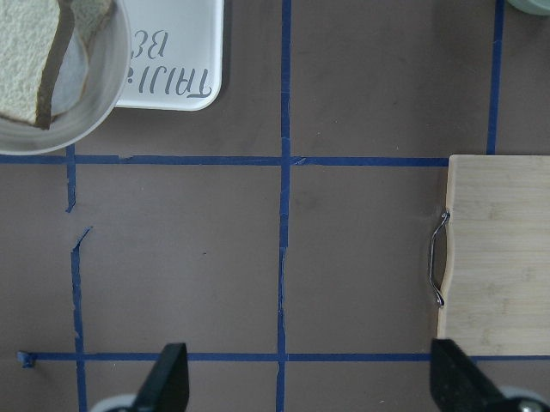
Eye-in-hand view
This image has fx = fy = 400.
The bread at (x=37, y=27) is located 11.0 inches from the end effector's fingertips.
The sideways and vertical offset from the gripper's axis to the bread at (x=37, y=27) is 7.1 inches to the left and 6.8 inches up.
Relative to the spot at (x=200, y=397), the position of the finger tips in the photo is higher.
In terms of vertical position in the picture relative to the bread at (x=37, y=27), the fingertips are further down.
